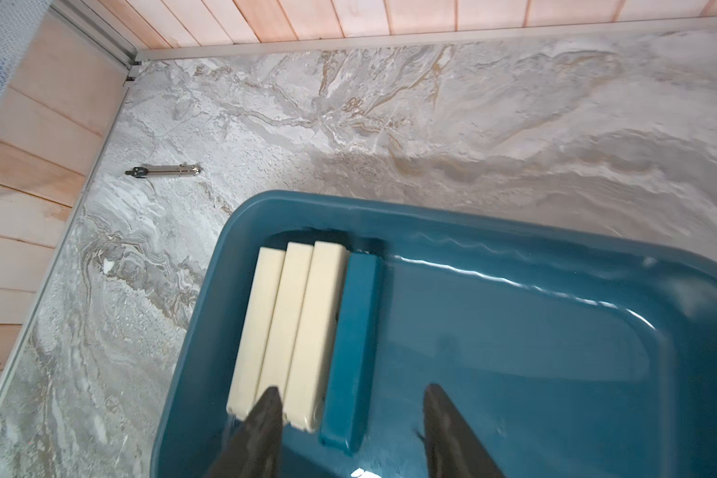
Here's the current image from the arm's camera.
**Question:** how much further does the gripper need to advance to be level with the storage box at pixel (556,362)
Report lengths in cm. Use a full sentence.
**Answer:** Along the gripper's pointing direction, the storage box at pixel (556,362) lies ahead of the fingertips by 9.8 centimetres.

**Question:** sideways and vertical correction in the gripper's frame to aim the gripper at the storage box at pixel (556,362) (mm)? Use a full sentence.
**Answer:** The alignment correction needed for the storage box at pixel (556,362) in gripper coordinates is 141 millimetres right and 92 millimetres down.

